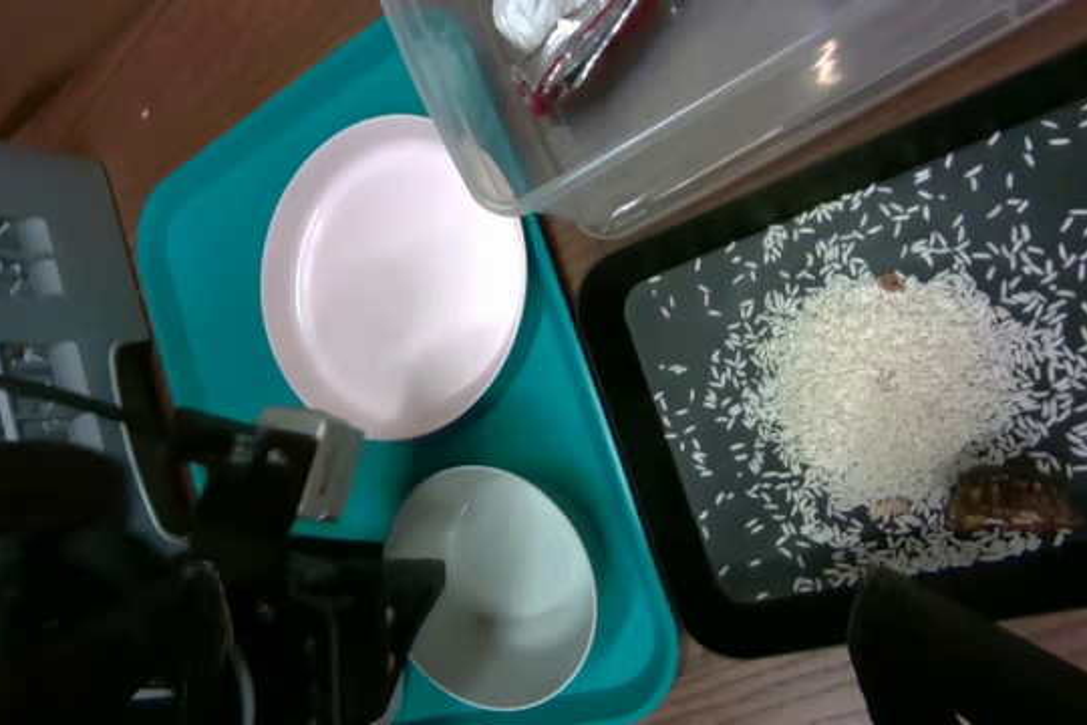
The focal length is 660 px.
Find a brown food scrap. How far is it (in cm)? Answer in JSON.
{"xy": [1009, 496], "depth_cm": 25.4}
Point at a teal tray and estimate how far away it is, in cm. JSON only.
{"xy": [534, 429], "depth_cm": 36.0}
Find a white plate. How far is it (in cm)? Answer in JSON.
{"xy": [395, 264], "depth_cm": 39.3}
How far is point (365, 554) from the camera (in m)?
0.34
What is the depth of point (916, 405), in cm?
27.6
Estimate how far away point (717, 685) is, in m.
0.32
